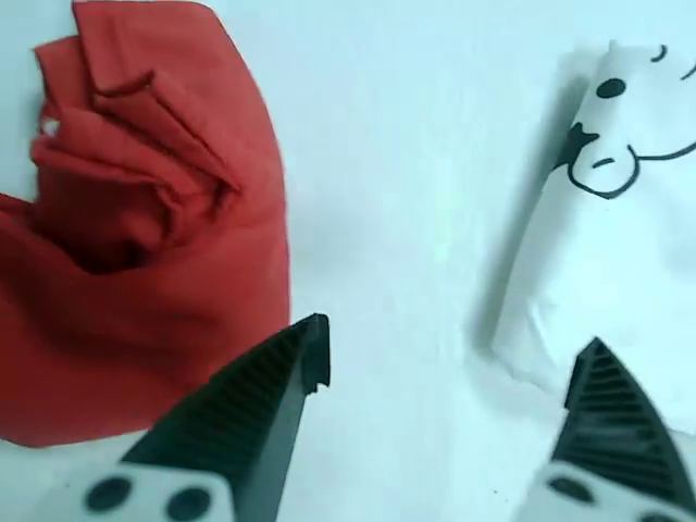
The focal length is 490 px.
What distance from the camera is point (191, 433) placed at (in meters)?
0.089

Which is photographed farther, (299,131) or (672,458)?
(299,131)

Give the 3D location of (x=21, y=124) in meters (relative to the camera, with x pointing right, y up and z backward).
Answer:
(-0.135, 0.055, -0.209)

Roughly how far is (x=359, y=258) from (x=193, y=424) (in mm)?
127

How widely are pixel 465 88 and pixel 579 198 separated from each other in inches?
2.67

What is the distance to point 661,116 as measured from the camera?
0.635ft

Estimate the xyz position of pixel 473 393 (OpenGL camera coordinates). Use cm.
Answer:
(5.5, -5.8, -20.8)

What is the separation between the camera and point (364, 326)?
20.8cm

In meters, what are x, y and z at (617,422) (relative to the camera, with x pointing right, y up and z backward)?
(0.049, -0.030, -0.089)

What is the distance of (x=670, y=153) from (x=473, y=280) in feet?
0.294

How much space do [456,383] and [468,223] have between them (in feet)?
0.223

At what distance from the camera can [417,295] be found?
0.688 feet

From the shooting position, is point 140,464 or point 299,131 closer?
point 140,464

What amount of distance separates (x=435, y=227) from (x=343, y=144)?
0.054 metres

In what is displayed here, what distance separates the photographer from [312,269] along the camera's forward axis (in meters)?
0.209

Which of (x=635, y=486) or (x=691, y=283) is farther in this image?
(x=691, y=283)

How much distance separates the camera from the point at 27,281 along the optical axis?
0.187 meters

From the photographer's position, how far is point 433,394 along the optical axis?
8.17 inches

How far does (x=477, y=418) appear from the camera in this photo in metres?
0.208

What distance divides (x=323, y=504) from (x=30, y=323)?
0.444 feet

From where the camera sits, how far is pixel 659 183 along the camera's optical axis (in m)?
0.194
